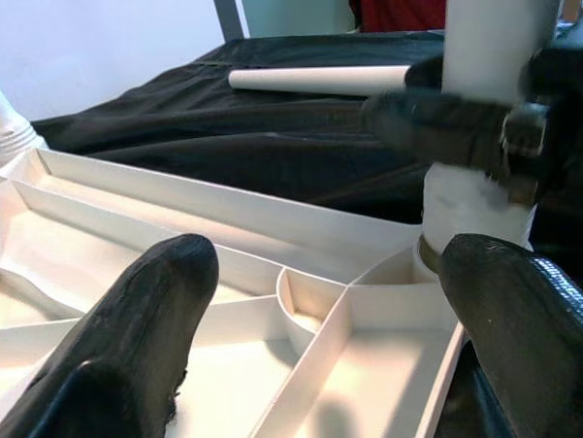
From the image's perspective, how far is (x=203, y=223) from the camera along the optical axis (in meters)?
0.276

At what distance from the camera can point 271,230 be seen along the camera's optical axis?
0.842 feet

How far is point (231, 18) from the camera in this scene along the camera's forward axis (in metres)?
0.857

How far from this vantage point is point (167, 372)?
0.072 m

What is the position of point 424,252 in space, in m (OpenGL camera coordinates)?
(0.060, -0.016, -0.178)

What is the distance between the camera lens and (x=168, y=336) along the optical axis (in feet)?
0.237

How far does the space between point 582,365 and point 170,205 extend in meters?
0.277

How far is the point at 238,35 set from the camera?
87.2 cm

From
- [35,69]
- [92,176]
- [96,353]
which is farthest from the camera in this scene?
[35,69]

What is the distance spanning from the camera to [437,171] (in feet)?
0.499

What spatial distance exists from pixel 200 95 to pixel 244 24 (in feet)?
1.146

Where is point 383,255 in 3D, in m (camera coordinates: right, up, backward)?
(0.048, -0.019, -0.203)

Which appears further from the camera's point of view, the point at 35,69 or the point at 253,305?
the point at 35,69

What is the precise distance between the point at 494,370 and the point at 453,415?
0.337 ft

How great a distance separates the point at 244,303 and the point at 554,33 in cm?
16.1

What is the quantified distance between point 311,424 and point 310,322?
4.6 centimetres

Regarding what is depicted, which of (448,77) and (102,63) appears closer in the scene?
(448,77)

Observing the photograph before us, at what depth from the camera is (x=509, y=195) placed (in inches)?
5.26

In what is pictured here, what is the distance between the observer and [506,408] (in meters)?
0.075

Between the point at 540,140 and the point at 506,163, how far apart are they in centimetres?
1.5

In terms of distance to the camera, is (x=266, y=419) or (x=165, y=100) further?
(x=165, y=100)

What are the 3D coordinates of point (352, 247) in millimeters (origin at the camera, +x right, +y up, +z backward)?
(34, -16, -218)

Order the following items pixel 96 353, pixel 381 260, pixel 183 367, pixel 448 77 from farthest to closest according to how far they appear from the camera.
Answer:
pixel 381 260, pixel 448 77, pixel 183 367, pixel 96 353
